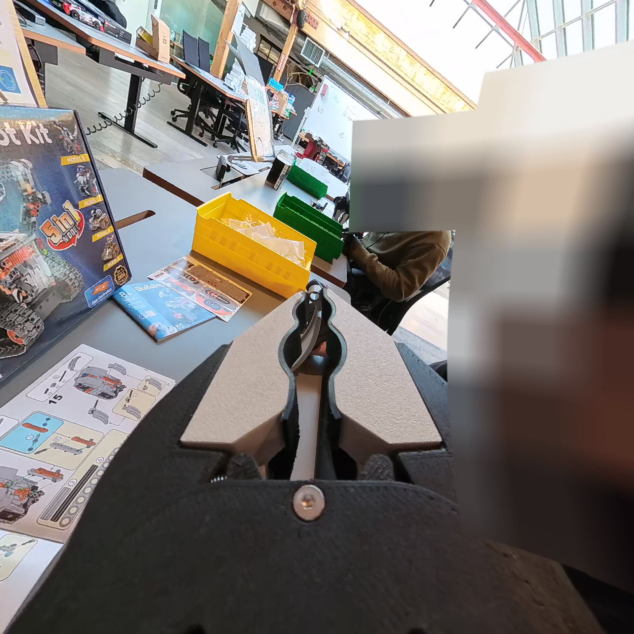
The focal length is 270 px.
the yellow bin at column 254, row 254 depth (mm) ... 613
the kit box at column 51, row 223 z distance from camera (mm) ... 294
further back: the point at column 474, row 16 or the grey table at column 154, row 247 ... point at column 474, row 16
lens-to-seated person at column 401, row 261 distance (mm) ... 1125
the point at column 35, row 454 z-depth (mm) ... 250
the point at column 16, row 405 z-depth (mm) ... 271
